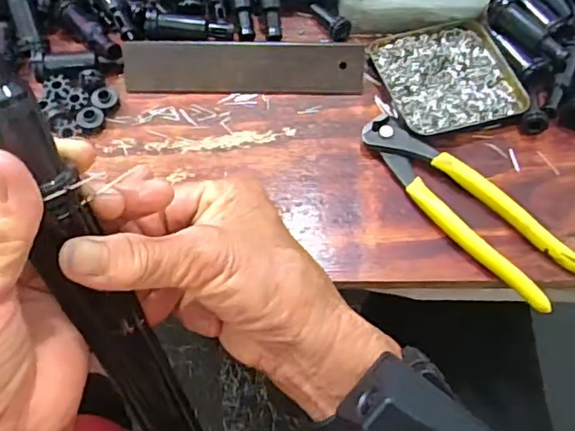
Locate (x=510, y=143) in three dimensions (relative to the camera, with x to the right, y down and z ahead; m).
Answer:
(0.162, -0.052, 0.417)

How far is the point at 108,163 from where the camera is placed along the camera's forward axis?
407 millimetres

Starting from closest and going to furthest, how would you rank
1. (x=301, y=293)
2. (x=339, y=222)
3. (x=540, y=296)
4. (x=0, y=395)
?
(x=0, y=395) < (x=301, y=293) < (x=540, y=296) < (x=339, y=222)

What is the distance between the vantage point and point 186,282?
240 mm

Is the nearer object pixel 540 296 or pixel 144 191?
pixel 144 191

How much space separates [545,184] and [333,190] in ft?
0.487

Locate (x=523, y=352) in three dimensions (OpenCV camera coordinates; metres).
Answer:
(0.211, 0.123, 0.515)

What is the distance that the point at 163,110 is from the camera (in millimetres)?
423

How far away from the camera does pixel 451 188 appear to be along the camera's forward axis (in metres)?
0.397

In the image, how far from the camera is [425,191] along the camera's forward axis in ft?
1.272

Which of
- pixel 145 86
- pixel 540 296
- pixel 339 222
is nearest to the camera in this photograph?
pixel 540 296

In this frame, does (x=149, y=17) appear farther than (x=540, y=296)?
Yes

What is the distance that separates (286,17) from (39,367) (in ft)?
1.117

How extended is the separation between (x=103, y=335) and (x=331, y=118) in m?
0.233

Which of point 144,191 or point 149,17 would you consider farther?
point 149,17

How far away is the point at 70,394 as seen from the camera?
24.4 centimetres

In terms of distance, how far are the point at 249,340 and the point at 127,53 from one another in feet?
0.868

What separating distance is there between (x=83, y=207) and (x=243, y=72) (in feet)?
0.769

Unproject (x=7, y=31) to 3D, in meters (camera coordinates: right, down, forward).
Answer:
(-0.213, -0.139, 0.437)

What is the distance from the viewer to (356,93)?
0.436 meters

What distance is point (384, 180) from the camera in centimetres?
40.2

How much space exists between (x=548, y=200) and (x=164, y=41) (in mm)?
298

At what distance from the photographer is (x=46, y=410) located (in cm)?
23.1
